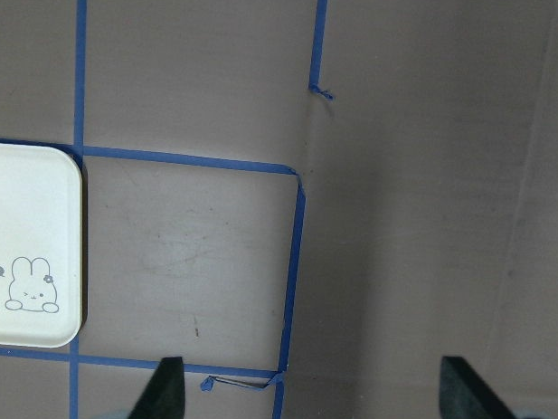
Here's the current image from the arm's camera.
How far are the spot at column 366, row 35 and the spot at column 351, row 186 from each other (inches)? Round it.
6
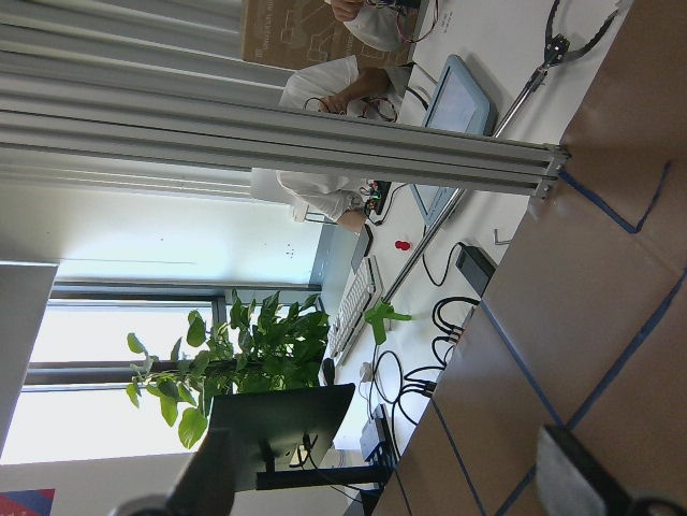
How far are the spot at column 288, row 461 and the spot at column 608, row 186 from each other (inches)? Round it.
39
